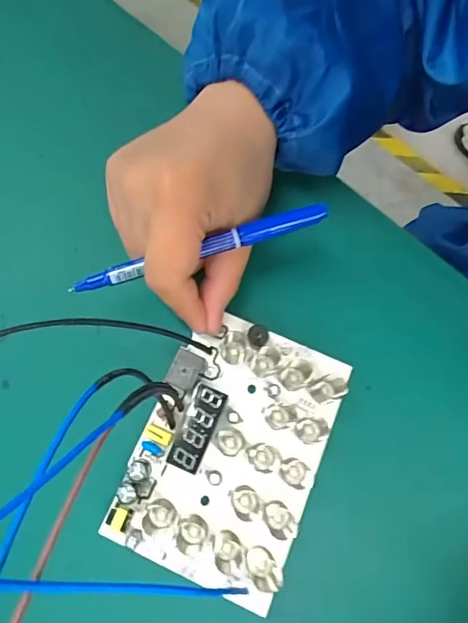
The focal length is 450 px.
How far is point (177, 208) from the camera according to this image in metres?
0.195

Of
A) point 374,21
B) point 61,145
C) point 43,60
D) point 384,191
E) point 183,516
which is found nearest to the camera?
point 183,516

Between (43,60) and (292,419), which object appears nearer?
(292,419)

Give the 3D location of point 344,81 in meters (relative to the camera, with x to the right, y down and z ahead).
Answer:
(0.057, -0.119, 0.226)

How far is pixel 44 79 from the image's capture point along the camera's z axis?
38.4 cm

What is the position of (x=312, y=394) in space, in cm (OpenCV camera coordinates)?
(4.2, 4.5, 24.2)

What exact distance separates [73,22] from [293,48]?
0.215 metres

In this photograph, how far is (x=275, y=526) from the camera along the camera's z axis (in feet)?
0.732

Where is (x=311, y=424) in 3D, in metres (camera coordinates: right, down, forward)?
(0.040, 0.059, 0.238)

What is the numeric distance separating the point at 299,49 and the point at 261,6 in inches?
1.13

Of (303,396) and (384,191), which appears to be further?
(384,191)

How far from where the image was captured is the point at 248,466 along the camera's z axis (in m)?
0.233

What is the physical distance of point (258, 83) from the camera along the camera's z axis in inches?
8.87

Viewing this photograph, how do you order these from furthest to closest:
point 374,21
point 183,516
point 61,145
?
point 61,145
point 374,21
point 183,516

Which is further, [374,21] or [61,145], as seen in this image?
[61,145]

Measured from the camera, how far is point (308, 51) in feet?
0.721

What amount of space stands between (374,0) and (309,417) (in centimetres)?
25.1

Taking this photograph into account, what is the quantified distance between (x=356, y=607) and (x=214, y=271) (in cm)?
18.0

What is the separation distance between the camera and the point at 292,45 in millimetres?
219

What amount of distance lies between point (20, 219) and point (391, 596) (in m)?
0.458

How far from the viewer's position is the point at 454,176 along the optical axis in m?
1.172

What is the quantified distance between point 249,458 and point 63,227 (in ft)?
1.186

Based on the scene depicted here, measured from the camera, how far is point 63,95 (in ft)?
1.296
